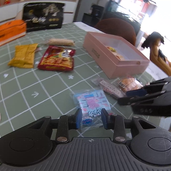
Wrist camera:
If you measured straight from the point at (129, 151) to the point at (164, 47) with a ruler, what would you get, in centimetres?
Around 467.4 centimetres
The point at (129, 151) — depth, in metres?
Around 0.046 metres
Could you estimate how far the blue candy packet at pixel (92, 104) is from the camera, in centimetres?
Around 17.5 centimetres
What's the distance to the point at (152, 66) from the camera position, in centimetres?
Around 43.7 centimetres
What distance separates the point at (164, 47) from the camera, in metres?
Around 2.925 metres
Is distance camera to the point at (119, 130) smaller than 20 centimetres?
Yes
